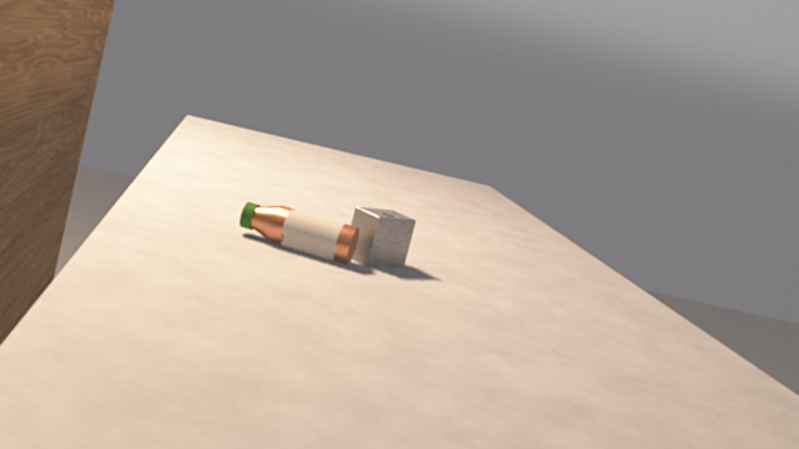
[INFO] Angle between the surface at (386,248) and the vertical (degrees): 0°
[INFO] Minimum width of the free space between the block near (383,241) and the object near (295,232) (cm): 0.5 cm
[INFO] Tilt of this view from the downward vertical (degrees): 80°
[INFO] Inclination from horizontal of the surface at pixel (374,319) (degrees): 0°
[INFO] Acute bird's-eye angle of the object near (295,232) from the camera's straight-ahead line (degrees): 82°
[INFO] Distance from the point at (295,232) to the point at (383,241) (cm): 10.3 cm
